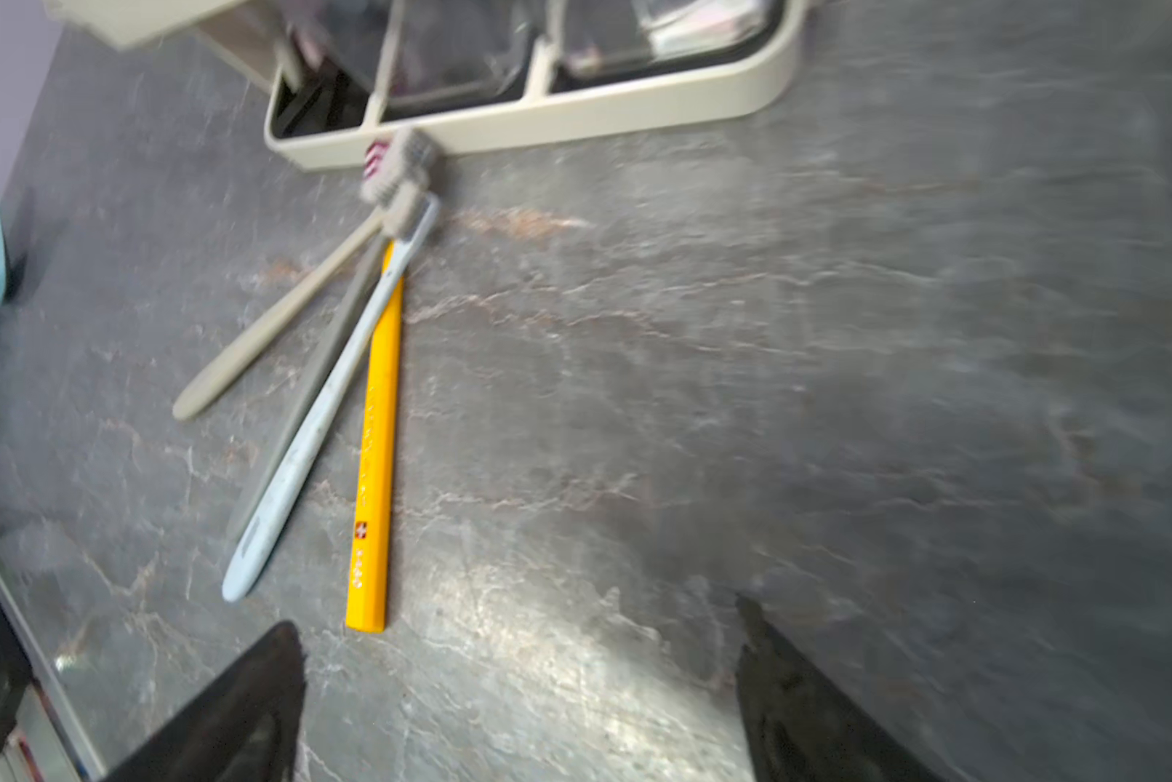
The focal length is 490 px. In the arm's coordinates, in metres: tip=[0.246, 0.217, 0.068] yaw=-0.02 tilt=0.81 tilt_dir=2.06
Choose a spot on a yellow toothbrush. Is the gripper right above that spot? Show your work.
Yellow toothbrush: pixel (365, 616)
Going straight down, the gripper lands at: (609, 600)
Gap right in the image: about -0.087 m
Gap up in the image: about -0.012 m
Image right, in the arm's axes = (cos(yaw), sin(yaw)) = (cos(-0.02), sin(-0.02)) = (1.000, -0.020)
Image up, in the arm's axes = (-sin(yaw), cos(yaw)) = (0.020, 1.000)
Move = gap right * image right + gap up * image up = -0.087 * (1.000, -0.020) + (-0.012) * (0.020, 1.000) = (-0.087, -0.010) m
New position = tip + move = (0.246, 0.217) + (-0.087, -0.010) = (0.159, 0.207) m
Distance to move = sqrt((-0.087)^2 + (-0.010)^2) = 0.088 m
Lined up (within 0.02 m)? 0.088 >= 0.02, so no
